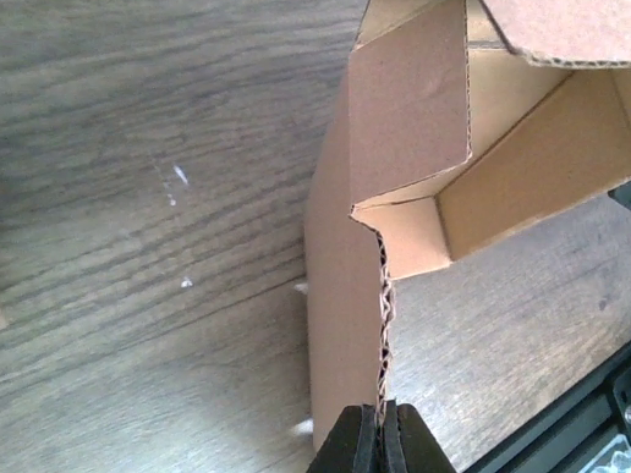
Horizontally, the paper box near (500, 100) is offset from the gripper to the right.
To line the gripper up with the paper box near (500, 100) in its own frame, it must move 4.8 centimetres up.
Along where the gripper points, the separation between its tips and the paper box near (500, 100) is 12.9 centimetres.
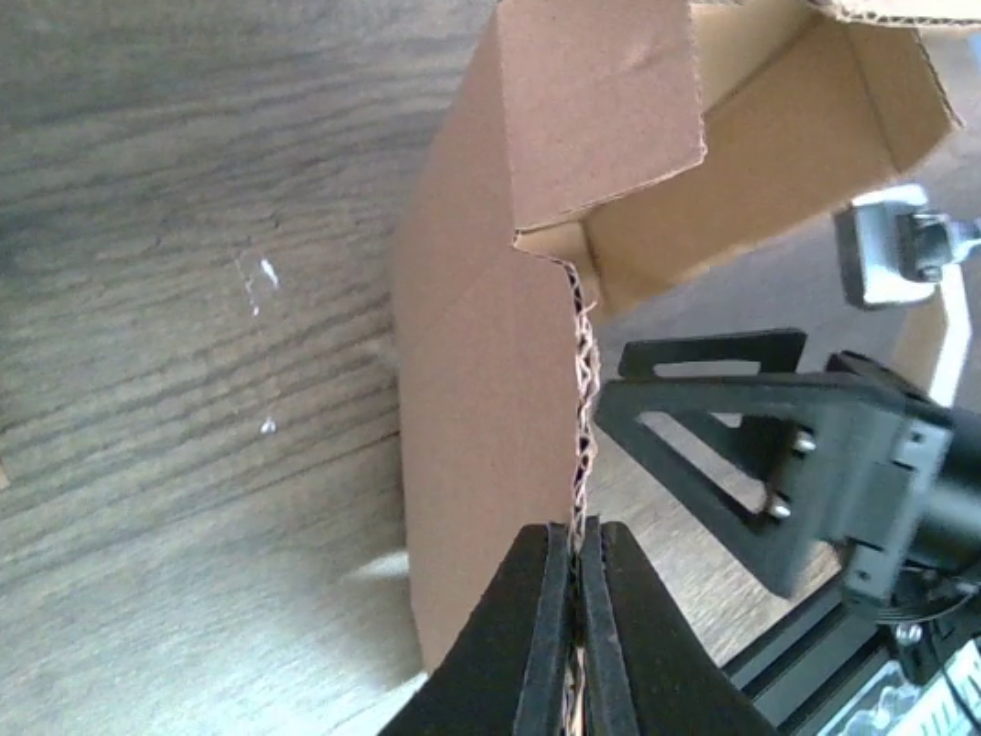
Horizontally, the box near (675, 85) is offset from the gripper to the right.
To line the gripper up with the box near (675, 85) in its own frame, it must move 5.5 centimetres up.
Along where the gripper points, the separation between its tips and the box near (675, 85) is 4.2 centimetres.
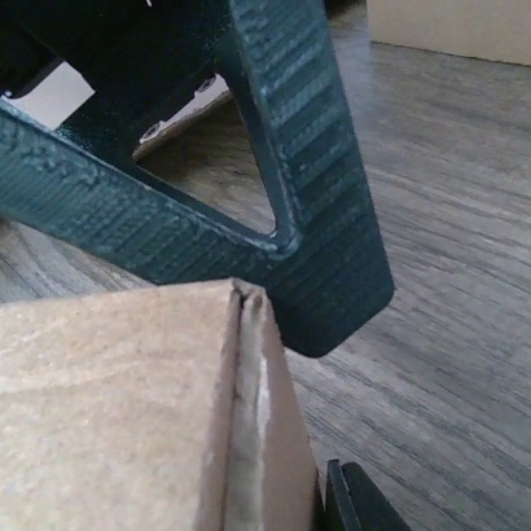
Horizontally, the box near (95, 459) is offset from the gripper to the left.
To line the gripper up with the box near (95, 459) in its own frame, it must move 3.8 centimetres up.
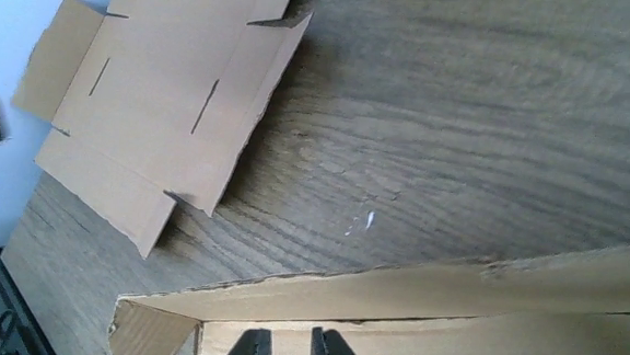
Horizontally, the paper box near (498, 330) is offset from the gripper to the right.
